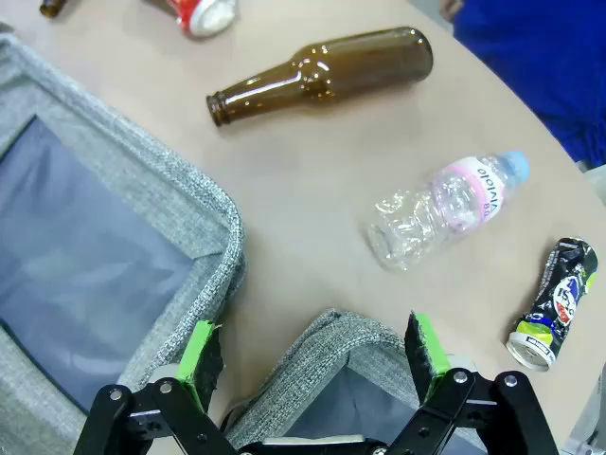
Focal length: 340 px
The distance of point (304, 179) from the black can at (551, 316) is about 25.9 centimeters.
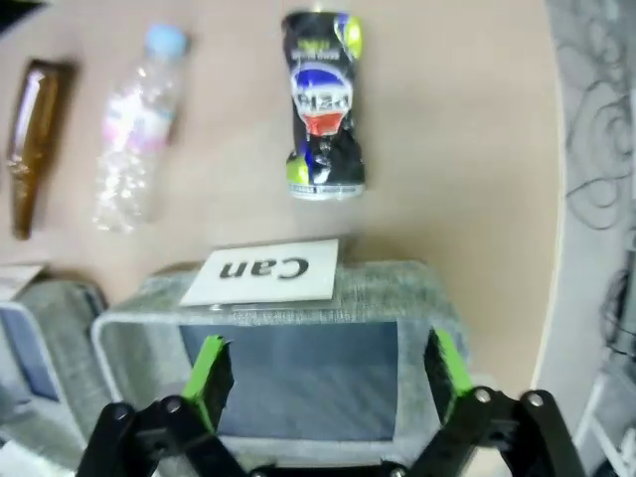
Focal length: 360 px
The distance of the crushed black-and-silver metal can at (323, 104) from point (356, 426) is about 30.1 centimeters.
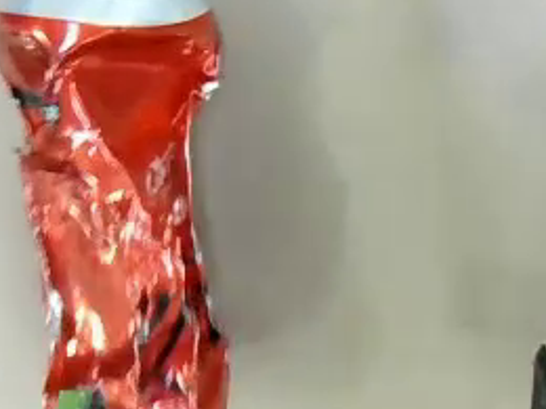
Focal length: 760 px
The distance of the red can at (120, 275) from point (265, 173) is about 5.5 centimeters.
